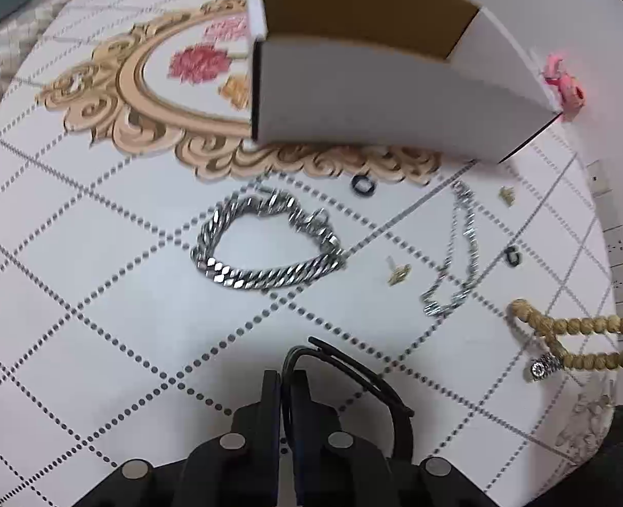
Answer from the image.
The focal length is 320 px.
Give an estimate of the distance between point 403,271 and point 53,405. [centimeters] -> 19.9 cm.
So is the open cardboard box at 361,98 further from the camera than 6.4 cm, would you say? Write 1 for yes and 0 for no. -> 1
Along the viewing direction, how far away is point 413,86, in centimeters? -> 13.1 cm.
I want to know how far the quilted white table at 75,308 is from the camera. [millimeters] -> 123 mm.
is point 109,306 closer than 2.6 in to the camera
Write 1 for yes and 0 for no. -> 0
